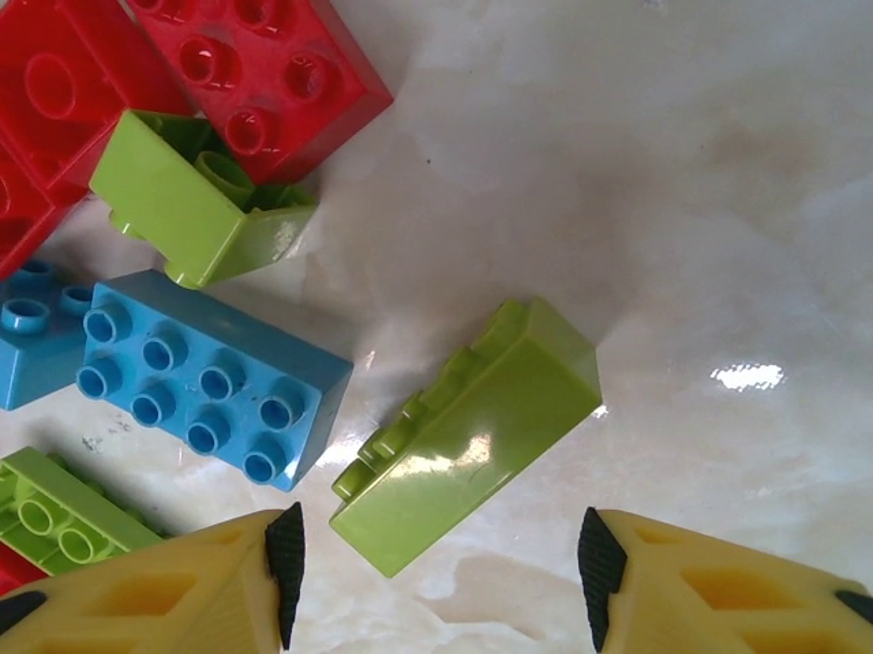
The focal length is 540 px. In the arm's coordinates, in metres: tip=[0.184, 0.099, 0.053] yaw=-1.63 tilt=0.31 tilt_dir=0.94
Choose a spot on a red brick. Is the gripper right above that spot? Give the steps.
Red brick: pixel (259, 75)
Where the gripper would land: (460, 484)
Gap right in the picture ≈ -0.043 m
Gap up in the picture ≈ 0.080 m
Picture right, in the arm's axes = (cos(yaw), sin(yaw)) = (cos(-1.63), sin(-1.63)) = (-0.059, -0.998)
Picture up, in the arm's axes = (-sin(yaw), cos(yaw)) = (0.998, -0.059)
Move = gap right × picture right + gap up × picture up = -0.043 × (-0.059, -0.998) + 0.080 × (0.998, -0.059) = (0.082, 0.038) m
Goal = tip + move = (0.184, 0.099) + (0.082, 0.038) = (0.266, 0.137) m
Length of the move = √(0.082² + 0.038²) = 0.090 m
Lined up (within 0.02 m)? 0.090 ≥ 0.02, so no
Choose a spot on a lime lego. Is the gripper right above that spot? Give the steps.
Lime lego: pixel (471, 436)
Where the gripper would land: (460, 484)
Gap right in the picture ≈ 0.002 m
Gap up in the picture ≈ 0.011 m
Picture right, in the arm's axes = (cos(yaw), sin(yaw)) = (cos(-1.63), sin(-1.63)) = (-0.059, -0.998)
Picture up, in the arm's axes = (-sin(yaw), cos(yaw)) = (0.998, -0.059)
Move = gap right × picture right + gap up × picture up = 0.002 × (-0.059, -0.998) + 0.011 × (0.998, -0.059) = (0.011, -0.003) m
Goal = tip + move = (0.184, 0.099) + (0.011, -0.003) = (0.195, 0.096) m
Length of the move = √(0.011² + (-0.003)²) = 0.011 m
Lined up (within 0.02 m)? 0.011 < 0.02, so yes
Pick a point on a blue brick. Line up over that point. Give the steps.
Blue brick: pixel (212, 388)
Where the gripper would land: (460, 484)
Gap right in the picture ≈ -0.062 m
Gap up in the picture ≈ 0.012 m
Picture right, in the arm's axes = (cos(yaw), sin(yaw)) = (cos(-1.63), sin(-1.63)) = (-0.059, -0.998)
Picture up, in the arm's axes = (-sin(yaw), cos(yaw)) = (0.998, -0.059)
Move = gap right × picture right + gap up × picture up = -0.062 × (-0.059, -0.998) + 0.012 × (0.998, -0.059) = (0.016, 0.061) m
Goal = tip + move = (0.184, 0.099) + (0.016, 0.061) = (0.200, 0.160) m
Length of the move = √(0.016² + 0.061²) = 0.063 m
Lined up already (within 0.02 m)? 0.063 ≥ 0.02, so no
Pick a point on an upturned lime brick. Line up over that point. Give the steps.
Upturned lime brick: pixel (191, 205)
Where the gripper would land: (460, 484)
Gap right in the picture ≈ -0.053 m
Gap up in the picture ≈ 0.055 m
Picture right, in the arm's axes = (cos(yaw), sin(yaw)) = (cos(-1.63), sin(-1.63)) = (-0.059, -0.998)
Picture up, in the arm's axes = (-sin(yaw), cos(yaw)) = (0.998, -0.059)
Move = gap right × picture right + gap up × picture up = -0.053 × (-0.059, -0.998) + 0.055 × (0.998, -0.059) = (0.058, 0.050) m
Goal = tip + move = (0.184, 0.099) + (0.058, 0.050) = (0.242, 0.149) m
Length of the move = √(0.058² + 0.050²) = 0.077 m
Lined up already (within 0.02 m)? 0.077 ≥ 0.02, so no
